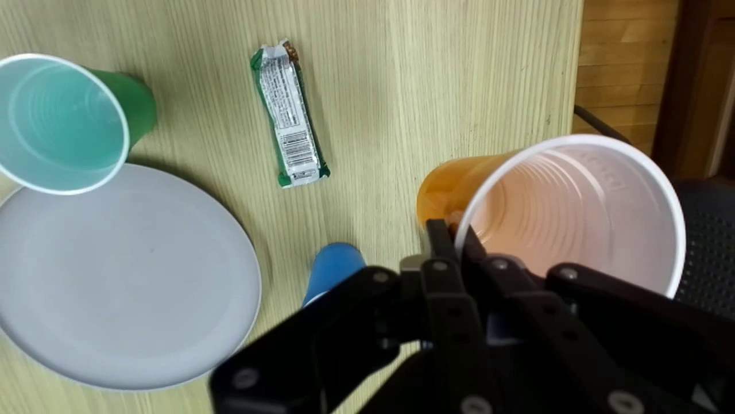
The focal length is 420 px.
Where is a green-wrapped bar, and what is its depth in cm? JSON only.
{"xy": [290, 115], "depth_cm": 38.9}
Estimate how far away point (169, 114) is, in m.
0.401
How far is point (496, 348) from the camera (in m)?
0.096
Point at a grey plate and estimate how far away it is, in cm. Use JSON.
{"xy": [132, 276], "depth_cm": 44.5}
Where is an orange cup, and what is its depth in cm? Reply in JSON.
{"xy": [574, 213], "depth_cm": 19.6}
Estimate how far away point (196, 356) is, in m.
0.488
